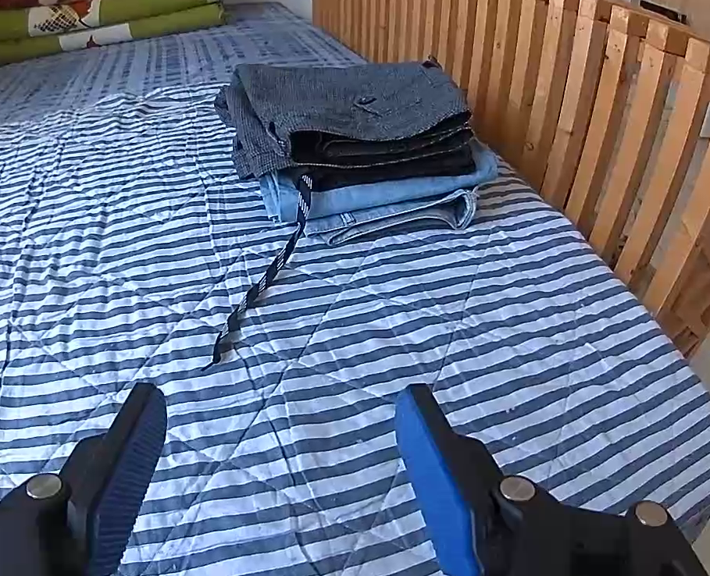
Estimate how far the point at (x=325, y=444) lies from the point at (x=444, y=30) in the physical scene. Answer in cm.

about 76.3 cm

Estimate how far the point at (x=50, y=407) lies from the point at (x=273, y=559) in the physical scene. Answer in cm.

about 21.0 cm

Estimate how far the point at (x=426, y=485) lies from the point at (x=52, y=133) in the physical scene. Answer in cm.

about 86.4 cm

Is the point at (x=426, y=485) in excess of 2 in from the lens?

yes

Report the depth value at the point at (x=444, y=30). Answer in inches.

about 30.8 in

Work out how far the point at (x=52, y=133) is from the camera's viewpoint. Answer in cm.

about 69.2 cm

